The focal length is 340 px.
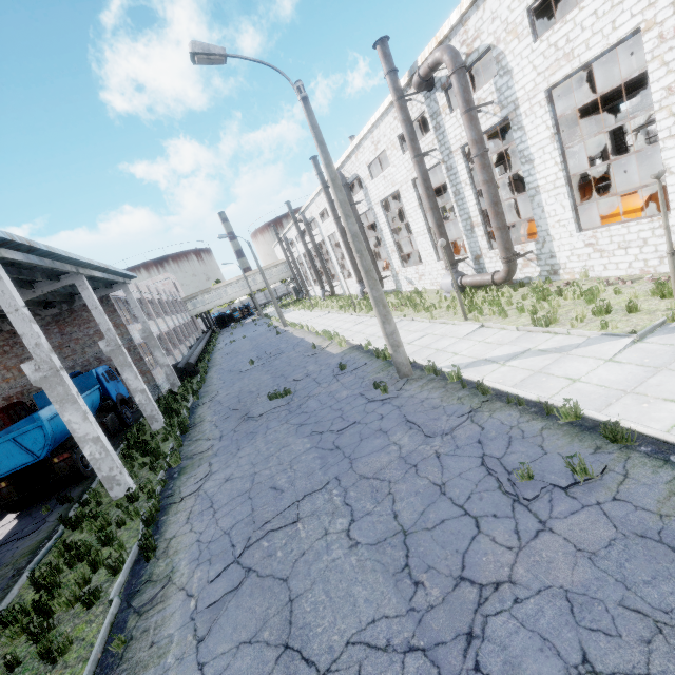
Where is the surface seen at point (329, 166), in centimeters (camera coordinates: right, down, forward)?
(-22, -481, 947)

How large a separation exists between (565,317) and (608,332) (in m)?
2.20

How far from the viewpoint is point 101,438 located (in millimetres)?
10328

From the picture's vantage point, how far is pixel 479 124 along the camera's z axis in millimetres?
13570

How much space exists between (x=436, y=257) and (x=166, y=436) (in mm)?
17743

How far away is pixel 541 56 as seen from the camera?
37.3ft

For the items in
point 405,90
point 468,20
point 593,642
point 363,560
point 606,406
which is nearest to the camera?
point 593,642

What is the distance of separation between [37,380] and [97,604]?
645cm

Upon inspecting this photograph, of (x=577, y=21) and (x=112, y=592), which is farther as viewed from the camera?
(x=577, y=21)

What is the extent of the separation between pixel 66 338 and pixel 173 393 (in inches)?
287

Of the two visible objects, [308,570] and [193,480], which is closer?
[308,570]

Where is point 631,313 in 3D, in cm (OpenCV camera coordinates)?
(796, -64, 914)

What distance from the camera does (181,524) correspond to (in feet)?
25.9

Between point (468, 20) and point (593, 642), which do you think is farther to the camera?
point (468, 20)

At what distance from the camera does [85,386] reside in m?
17.3

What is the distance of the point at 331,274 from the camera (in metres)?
42.4

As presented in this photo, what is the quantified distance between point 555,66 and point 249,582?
652 inches

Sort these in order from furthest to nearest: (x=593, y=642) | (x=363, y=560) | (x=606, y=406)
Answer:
(x=606, y=406)
(x=363, y=560)
(x=593, y=642)

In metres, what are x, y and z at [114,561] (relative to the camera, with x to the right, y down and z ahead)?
(-4.64, 4.67, 7.03)

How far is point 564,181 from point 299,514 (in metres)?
14.2

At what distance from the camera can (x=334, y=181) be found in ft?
31.3

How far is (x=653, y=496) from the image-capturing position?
4.36 metres

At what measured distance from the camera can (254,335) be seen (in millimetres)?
36812
